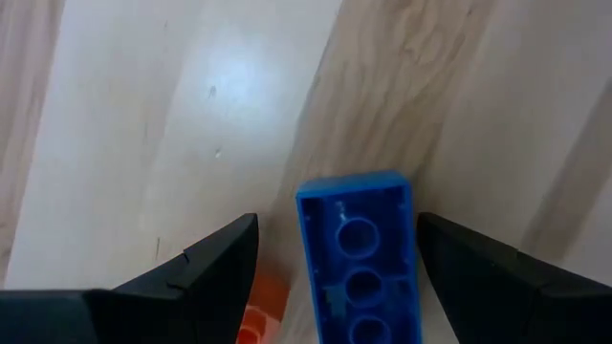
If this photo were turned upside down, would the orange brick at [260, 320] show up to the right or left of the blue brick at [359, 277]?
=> right
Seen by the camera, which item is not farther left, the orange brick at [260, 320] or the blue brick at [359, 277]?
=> the blue brick
